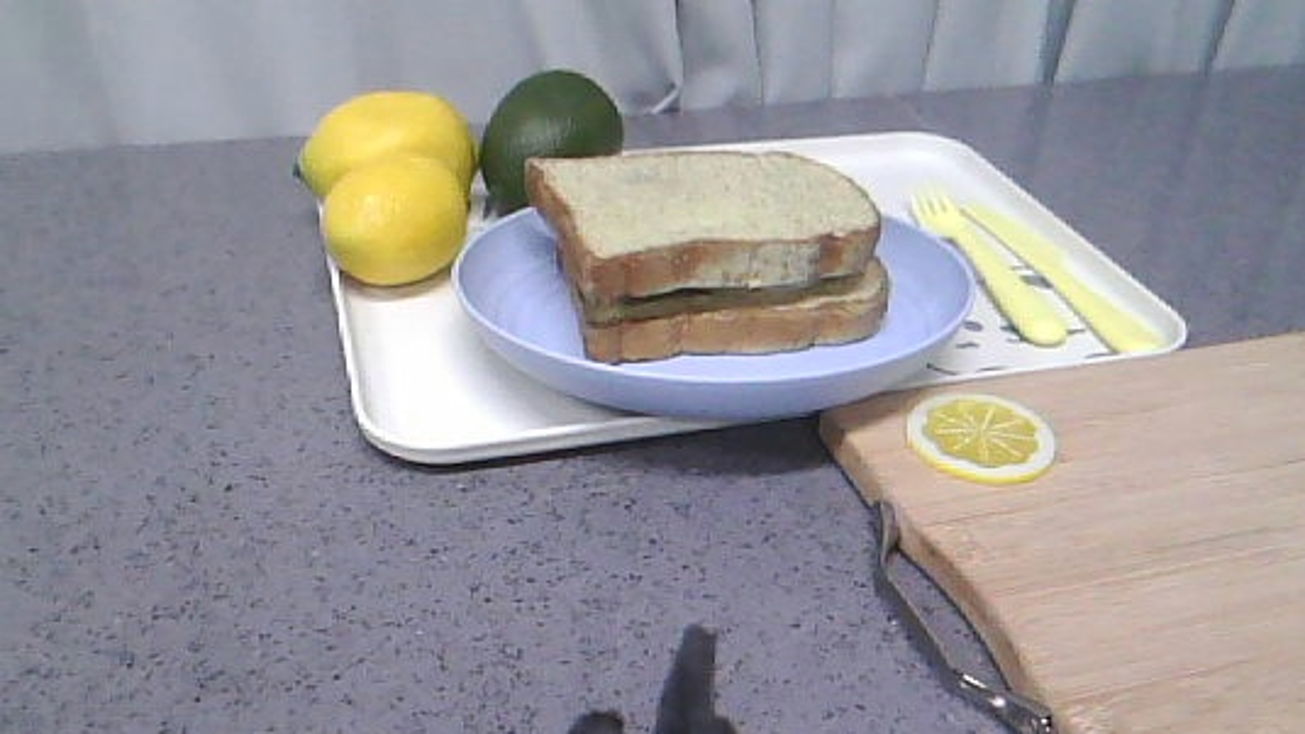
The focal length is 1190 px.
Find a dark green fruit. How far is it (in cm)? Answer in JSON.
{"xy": [547, 118], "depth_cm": 60.3}
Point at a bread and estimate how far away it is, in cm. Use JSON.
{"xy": [701, 206], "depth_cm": 50.4}
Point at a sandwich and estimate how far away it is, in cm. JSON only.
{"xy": [713, 257], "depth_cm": 47.6}
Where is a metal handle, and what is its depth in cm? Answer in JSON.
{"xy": [957, 644], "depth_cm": 39.6}
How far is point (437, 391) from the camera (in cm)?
50.5
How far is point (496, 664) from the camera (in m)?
0.39
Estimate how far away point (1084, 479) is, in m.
0.45
